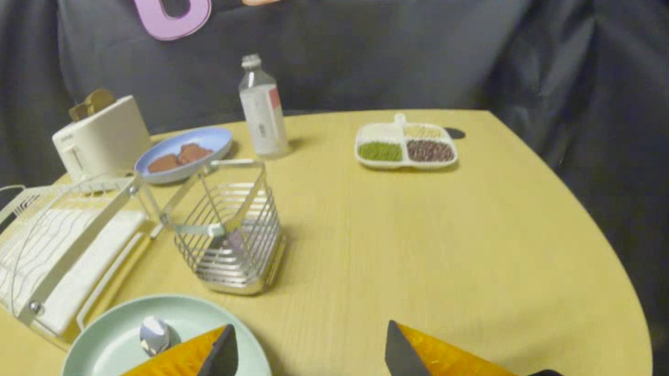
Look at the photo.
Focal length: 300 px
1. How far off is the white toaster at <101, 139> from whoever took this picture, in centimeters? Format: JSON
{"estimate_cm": 44.6}
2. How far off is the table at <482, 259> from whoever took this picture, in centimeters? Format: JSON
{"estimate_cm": 27.4}
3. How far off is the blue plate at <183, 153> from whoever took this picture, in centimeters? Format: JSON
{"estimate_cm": 54.5}
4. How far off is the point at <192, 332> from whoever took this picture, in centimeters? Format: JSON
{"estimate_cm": 21.1}
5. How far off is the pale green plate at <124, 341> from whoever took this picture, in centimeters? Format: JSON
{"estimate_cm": 19.6}
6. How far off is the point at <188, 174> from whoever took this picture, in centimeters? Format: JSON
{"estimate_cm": 46.6}
